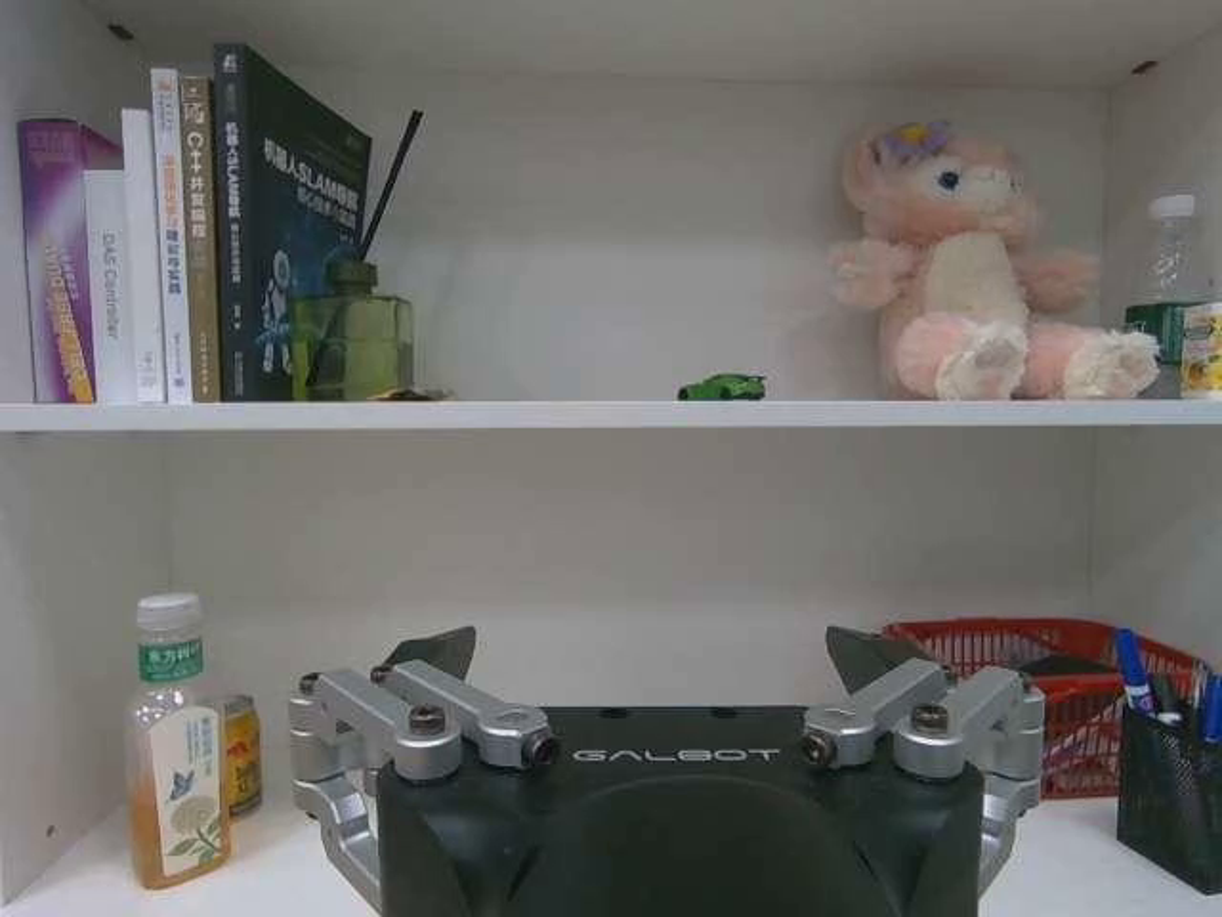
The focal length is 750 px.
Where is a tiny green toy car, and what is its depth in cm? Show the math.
Location: (728, 386)
Endpoints: (684, 386), (764, 386)
Apparent span = 764 − 684 = 80 px
Real span ≈ 7.2 cm
Distance = focal length × real span ÷ apparent span = 750 × 7.2 ÷ 80 = 67.5 cm
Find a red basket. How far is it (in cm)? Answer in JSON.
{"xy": [1083, 707], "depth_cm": 63.5}
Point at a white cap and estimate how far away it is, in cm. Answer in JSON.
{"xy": [176, 610], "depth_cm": 54.3}
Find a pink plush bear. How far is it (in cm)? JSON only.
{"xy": [951, 277], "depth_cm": 66.4}
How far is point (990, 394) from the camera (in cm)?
58.4
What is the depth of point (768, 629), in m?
0.797
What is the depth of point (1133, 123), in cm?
74.8
